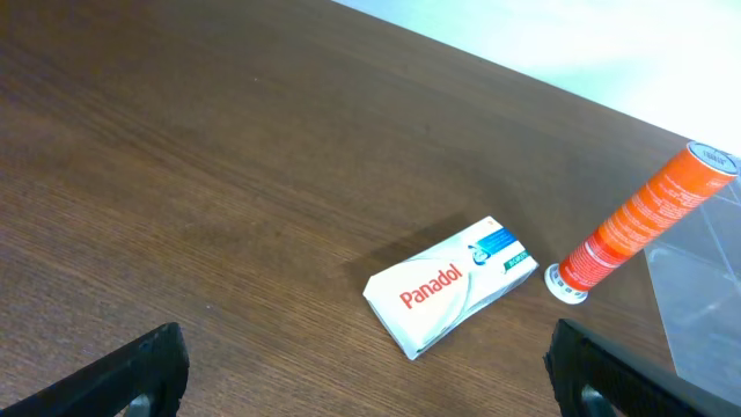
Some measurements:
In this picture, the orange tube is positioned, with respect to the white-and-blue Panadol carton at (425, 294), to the right.
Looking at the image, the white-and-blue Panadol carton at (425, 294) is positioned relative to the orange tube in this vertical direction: down.
